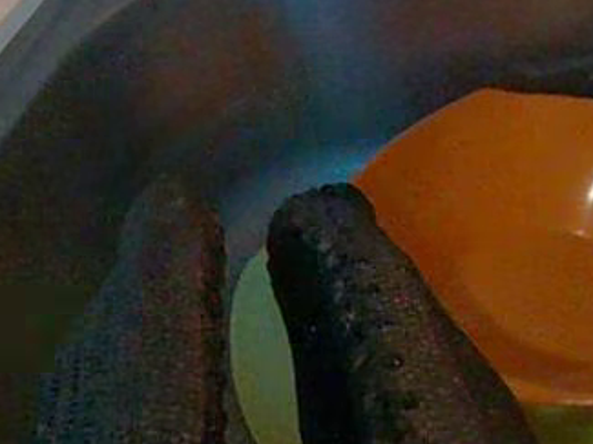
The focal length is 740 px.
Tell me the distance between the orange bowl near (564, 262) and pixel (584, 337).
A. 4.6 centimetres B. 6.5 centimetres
A
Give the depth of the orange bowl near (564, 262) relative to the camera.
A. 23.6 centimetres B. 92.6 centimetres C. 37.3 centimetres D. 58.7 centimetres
C
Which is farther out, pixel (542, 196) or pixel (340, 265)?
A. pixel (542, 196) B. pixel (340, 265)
A
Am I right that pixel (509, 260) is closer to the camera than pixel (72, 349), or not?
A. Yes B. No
B
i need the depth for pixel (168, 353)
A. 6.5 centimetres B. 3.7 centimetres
A
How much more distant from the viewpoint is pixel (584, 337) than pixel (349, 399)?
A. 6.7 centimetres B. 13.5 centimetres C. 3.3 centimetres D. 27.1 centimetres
D
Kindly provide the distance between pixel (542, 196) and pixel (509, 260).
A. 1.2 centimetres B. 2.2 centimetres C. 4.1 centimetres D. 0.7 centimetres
C
